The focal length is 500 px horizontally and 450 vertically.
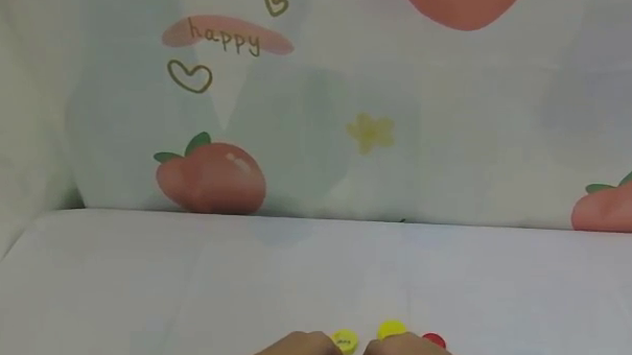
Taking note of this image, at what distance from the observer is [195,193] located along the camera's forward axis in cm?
79.0

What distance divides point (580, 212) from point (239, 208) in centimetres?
50.9

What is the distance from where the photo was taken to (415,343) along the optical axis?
1.577 ft

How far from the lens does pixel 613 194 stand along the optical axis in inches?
25.88

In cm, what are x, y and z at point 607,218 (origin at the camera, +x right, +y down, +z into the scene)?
(42.0, 6.9, 68.1)

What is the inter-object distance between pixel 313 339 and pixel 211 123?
0.36 metres

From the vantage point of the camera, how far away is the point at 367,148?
0.67 metres

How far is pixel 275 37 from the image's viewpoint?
1.946 feet

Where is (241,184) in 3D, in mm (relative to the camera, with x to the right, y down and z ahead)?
(-106, 10, 772)

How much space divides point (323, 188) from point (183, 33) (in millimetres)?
292

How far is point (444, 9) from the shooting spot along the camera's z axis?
513 mm

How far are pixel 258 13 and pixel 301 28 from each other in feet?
0.17

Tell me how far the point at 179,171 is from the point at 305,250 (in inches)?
8.62

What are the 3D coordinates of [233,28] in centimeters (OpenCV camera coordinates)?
(-9.4, -19.4, 60.0)

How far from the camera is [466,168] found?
669mm

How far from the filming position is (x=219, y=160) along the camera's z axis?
0.75 meters

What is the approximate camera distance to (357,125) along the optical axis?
0.65m
